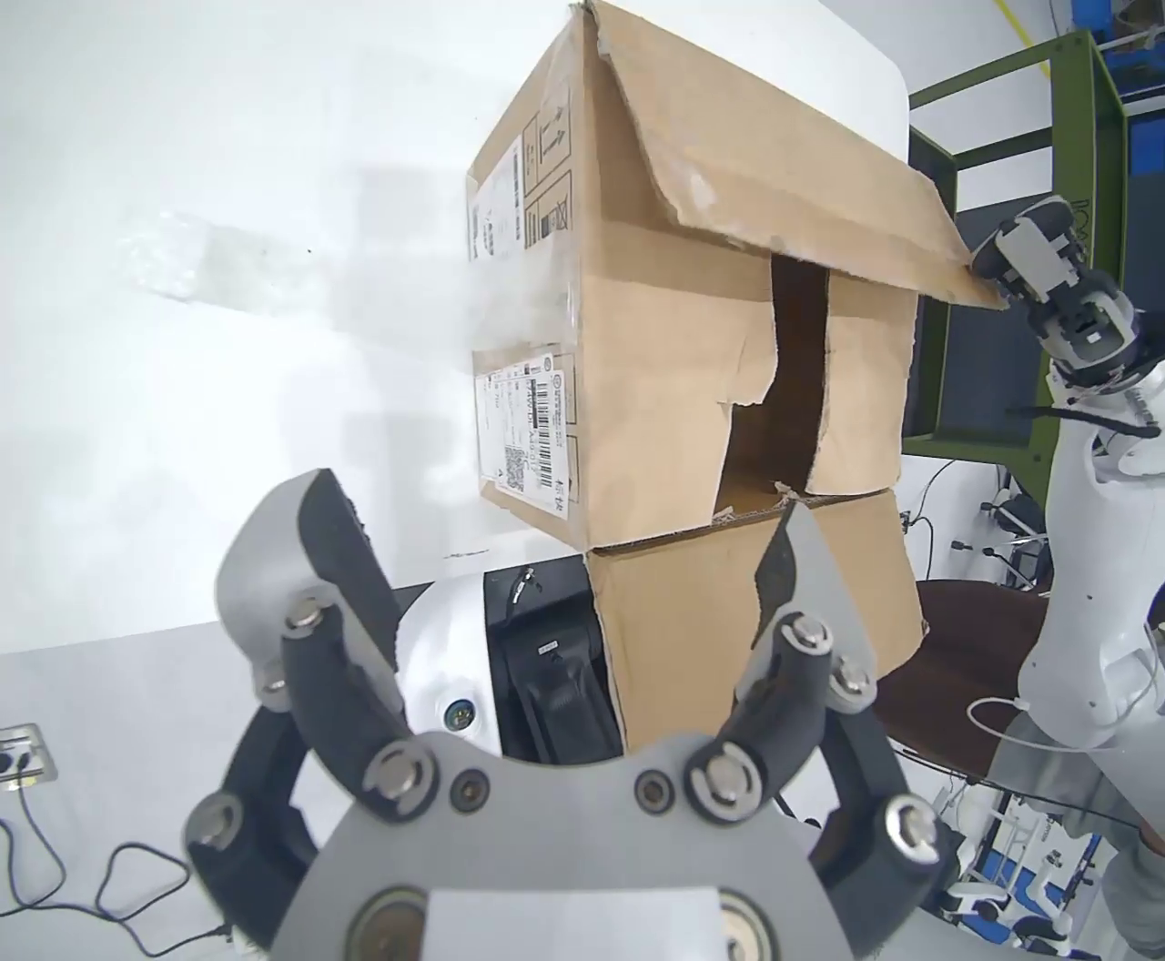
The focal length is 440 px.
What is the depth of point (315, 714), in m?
0.070
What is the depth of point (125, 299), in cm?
22.4
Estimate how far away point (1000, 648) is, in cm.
71.9
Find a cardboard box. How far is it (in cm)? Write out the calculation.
Position in the image: (702, 268)
Opposite edges: (622, 715), (769, 85)
Apparent span = √((769 − 622)² + (715 − 85)²) = 647 px
True span ≈ 32.8 cm
Depth = focal length × true span ÷ apparent span = 440 × 32.8 ÷ 647 = 22.3 cm
